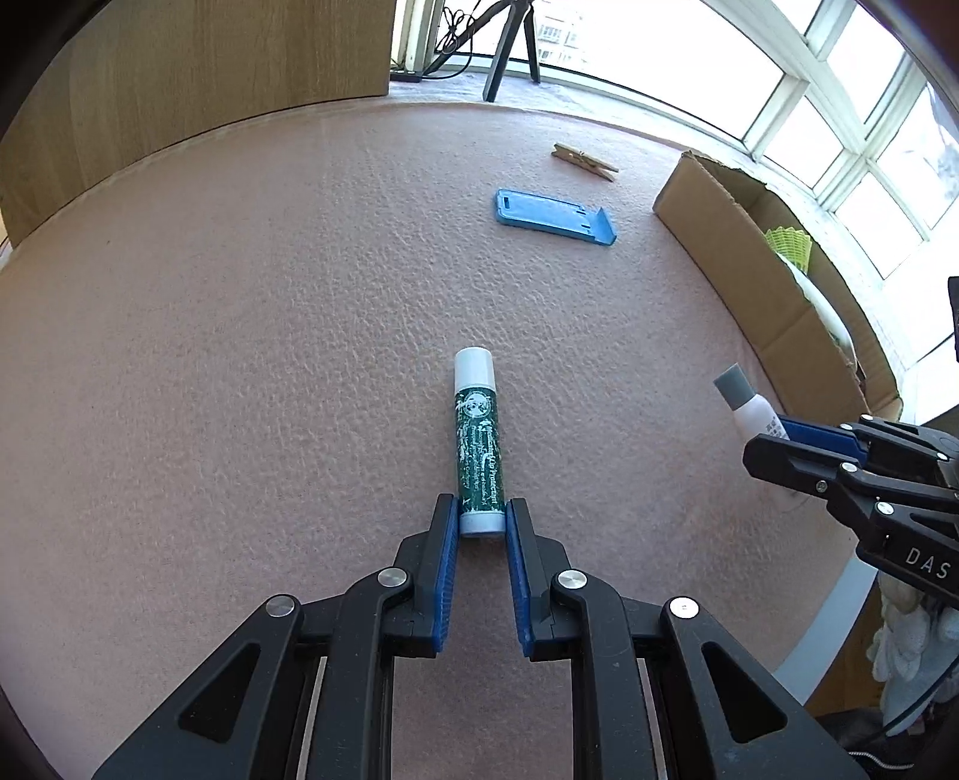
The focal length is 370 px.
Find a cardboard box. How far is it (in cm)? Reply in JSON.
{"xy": [717, 209], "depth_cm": 19.5}
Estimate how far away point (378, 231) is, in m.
0.181
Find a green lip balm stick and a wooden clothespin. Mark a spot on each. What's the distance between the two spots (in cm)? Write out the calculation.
Green lip balm stick: at (478, 437), depth ≈ 12.7 cm
Wooden clothespin: at (564, 153), depth ≈ 25.9 cm
Offset across the image ≈ 24.3 cm
Depth offset = 25.9 − 12.7 = 13.2 cm
Distance = √(offset across the image² + depth offset²) = √(24.3² + 13.2²) = 27.7 cm
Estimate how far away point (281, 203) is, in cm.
18.1
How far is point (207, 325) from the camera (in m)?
0.139
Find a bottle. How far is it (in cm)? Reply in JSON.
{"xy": [754, 418], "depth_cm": 12.6}
